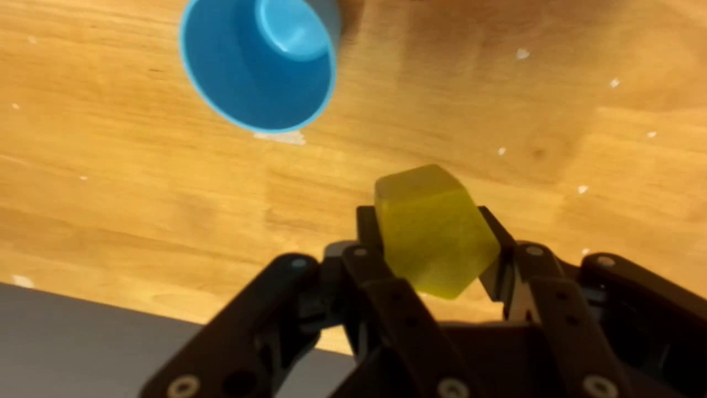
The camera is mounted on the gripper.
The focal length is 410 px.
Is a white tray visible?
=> No
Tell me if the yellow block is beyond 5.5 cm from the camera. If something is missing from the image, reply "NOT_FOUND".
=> Yes
